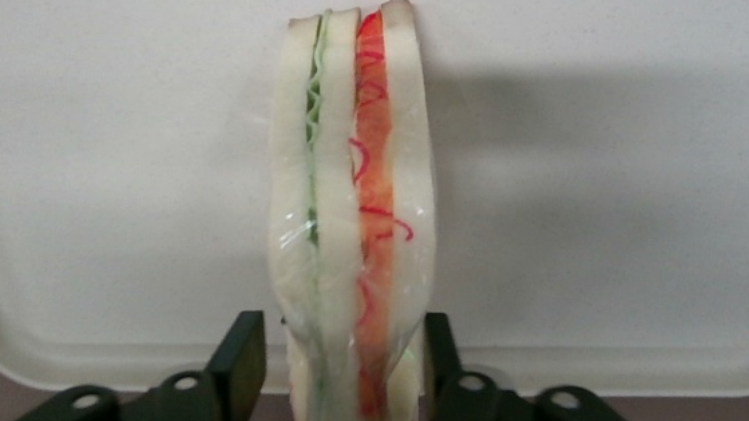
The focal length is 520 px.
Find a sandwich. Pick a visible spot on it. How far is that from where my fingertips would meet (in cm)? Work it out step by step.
Where the fingertips would meet: at (346, 336), depth ≈ 16.3 cm
Sandwich: at (352, 245), depth ≈ 13.5 cm
Forward = object depth - fingertip depth = 13.5 - 16.3 = -2.8 cm
Right of the fingertips ≈ 0.4 cm
Down from the fingertips ≈ -3.3 cm
Distance = √(forward² + right² + down²) = √((-2.8)² + 0.4² + (-3.3)²) = 4.3 cm
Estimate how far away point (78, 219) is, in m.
0.227
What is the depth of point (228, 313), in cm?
24.0
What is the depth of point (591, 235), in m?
0.220
